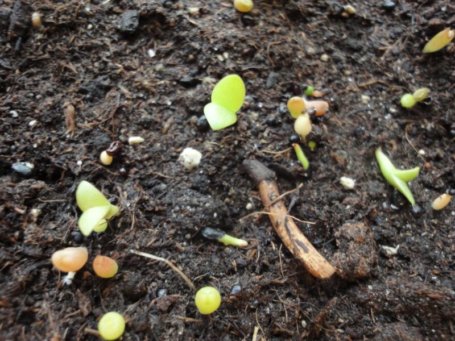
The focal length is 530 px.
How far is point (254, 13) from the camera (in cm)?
10.6
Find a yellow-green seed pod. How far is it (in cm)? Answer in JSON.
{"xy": [207, 300], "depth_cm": 8.1}
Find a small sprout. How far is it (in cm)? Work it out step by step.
Location: (396, 175)
Opposite edges: (375, 152), (414, 203)
Size in pixels = sqrt((414 - 375)**2 + (203 - 152)**2) = 64 px
Physical size ~ 1.2 cm
Distance = focal length * physical size / size in pixels = 530 * 1.2 / 64 = 9.9 cm
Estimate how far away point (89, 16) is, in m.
0.101
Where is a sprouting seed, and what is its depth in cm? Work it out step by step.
Location: (225, 102)
Opposite edges: (213, 129), (238, 75)
Size in pixels = sqrt((238 - 213)**2 + (129 - 75)**2) = 60 px
Physical size ~ 1.0 cm
Distance = focal length * physical size / size in pixels = 530 * 1.0 / 60 = 8.8 cm
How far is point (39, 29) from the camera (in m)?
0.098
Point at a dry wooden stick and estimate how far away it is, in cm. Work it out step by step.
Location: (286, 222)
Opposite edges: (247, 159), (322, 278)
Size in pixels = sqrt((322 - 247)**2 + (278 - 159)**2) = 141 px
Physical size ~ 2.4 cm
Distance = focal length * physical size / size in pixels = 530 * 2.4 / 141 = 9.0 cm
